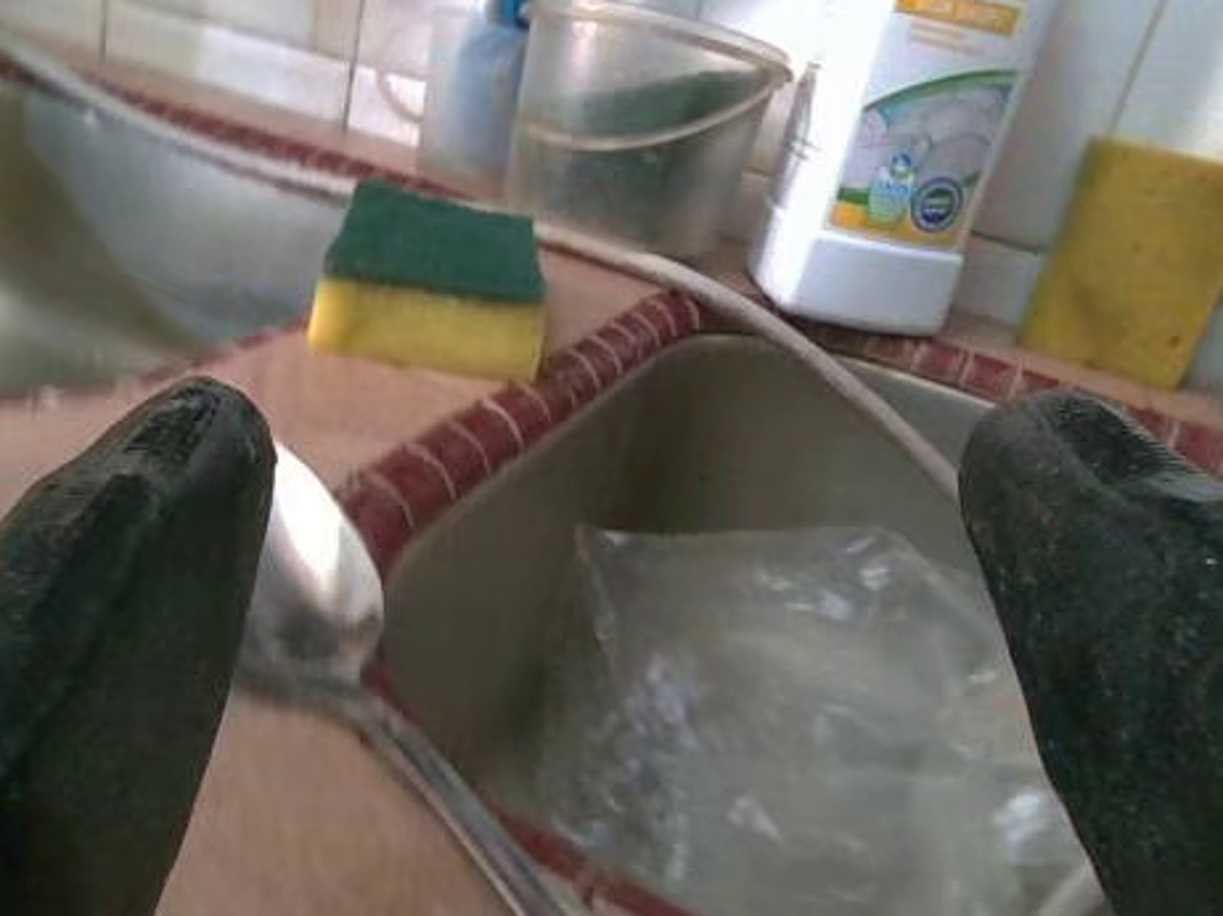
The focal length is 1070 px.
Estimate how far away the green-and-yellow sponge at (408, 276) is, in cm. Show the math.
True size ≈ 6.3 cm
Edge pixels: (327, 260), (542, 303)
Size in pixels = √((542 − 327)² + (303 − 260)²) = 219 px
Depth = focal length × true size / size in pixels = 1070 × 6.3 / 219 = 30.8 cm
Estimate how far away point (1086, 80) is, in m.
0.446
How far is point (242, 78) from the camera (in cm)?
63.8
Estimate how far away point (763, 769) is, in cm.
34.7
